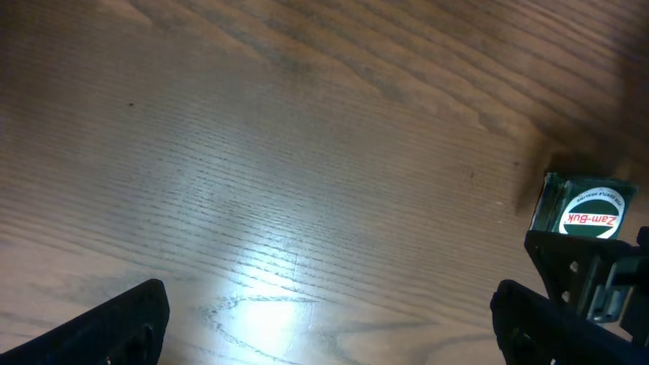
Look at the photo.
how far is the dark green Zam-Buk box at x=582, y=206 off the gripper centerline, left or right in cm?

right: 20.2 cm

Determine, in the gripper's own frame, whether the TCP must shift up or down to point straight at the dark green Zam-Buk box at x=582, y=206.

down

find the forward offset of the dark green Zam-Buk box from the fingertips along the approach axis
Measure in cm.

15.3 cm

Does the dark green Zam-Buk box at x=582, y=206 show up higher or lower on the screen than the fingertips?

higher

